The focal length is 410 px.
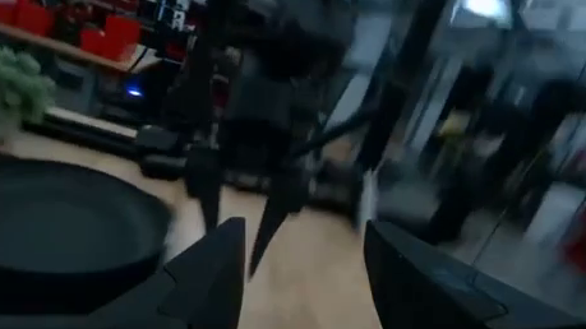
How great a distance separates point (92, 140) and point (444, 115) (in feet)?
13.449

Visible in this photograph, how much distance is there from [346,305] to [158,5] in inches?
138.67

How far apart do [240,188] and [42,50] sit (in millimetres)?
1906

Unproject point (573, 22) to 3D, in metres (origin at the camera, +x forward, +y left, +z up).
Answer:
(3.782, -2.490, 1.264)

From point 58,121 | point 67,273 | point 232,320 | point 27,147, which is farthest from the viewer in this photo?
point 58,121

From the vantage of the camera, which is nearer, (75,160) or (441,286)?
(441,286)

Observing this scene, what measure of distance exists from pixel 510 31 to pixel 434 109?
985mm

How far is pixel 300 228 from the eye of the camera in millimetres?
716

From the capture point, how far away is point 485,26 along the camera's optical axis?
4.188 meters

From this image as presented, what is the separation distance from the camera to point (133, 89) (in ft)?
8.425

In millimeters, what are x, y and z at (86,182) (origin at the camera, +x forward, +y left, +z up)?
(547, 282, -25)

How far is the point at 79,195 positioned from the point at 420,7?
0.630 meters

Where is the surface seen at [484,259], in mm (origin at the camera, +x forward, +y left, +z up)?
(3656, -1661, -829)

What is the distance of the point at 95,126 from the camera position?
0.771 meters

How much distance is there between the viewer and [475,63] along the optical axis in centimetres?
422.6

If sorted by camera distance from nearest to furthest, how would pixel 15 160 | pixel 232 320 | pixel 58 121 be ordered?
pixel 232 320 → pixel 15 160 → pixel 58 121

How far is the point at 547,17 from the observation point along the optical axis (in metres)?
3.902

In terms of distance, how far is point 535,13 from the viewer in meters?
3.954

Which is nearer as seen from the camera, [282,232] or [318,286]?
[318,286]

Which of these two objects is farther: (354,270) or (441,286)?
(354,270)

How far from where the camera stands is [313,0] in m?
0.318

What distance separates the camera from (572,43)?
3.785 meters

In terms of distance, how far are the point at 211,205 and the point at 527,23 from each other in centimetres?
453.2
